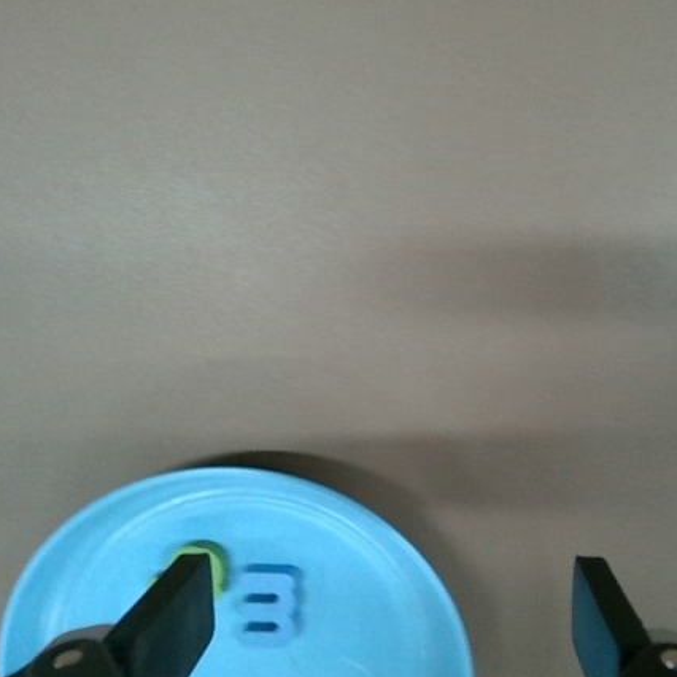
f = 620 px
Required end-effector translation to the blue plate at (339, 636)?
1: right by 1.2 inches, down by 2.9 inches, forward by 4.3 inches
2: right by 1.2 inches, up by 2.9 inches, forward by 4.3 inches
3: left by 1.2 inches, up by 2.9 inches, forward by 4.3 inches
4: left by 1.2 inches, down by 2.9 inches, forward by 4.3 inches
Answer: 4
